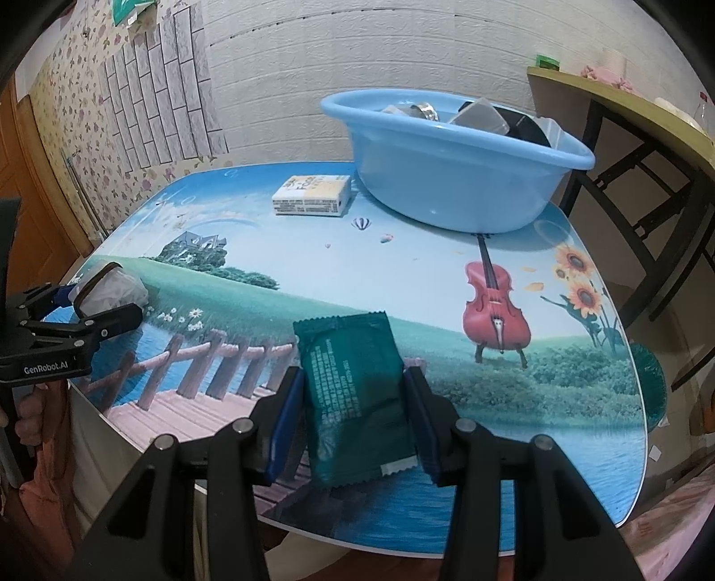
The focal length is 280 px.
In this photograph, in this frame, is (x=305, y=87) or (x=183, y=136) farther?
(x=183, y=136)

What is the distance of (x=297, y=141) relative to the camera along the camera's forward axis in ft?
2.322

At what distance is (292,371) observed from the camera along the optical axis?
0.110m

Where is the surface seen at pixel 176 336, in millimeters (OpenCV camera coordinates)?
(-116, 23, 151)

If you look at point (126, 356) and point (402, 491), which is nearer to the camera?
point (402, 491)

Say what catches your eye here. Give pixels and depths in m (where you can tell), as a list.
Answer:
- dark green sachet (355,398): 0.107 m
- carton (313,195): 0.218 m
- box (114,291)
- basin (452,179): 0.159 m

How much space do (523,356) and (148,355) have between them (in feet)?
0.766

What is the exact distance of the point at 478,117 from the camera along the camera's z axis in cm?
14.7

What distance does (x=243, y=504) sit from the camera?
0.147ft

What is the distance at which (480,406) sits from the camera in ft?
0.387

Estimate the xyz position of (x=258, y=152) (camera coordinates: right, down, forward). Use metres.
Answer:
(-0.311, -0.479, 0.751)

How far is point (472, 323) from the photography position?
0.497ft

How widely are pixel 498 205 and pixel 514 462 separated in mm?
168

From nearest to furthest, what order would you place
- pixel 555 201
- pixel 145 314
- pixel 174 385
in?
pixel 174 385 → pixel 145 314 → pixel 555 201

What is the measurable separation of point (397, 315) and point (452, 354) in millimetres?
39

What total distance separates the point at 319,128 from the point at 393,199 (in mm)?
632

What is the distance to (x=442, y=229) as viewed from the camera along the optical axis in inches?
8.47

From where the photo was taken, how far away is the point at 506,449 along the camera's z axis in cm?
6.5
